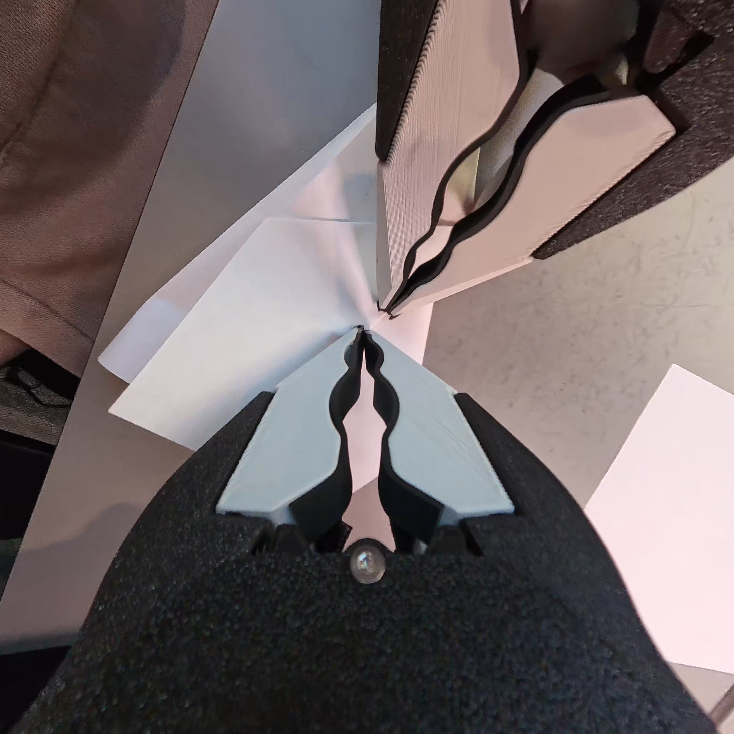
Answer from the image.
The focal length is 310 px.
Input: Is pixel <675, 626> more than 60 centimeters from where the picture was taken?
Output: No.
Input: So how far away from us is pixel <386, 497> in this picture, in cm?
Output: Depth: 7.5 centimeters.
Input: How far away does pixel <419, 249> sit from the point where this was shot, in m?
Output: 0.149 meters.
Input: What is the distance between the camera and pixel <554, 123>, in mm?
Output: Maybe 76 millimeters.
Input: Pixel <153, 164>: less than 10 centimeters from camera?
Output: No.
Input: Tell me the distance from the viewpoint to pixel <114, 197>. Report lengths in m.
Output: The camera is 0.146 meters from pixel <114, 197>.
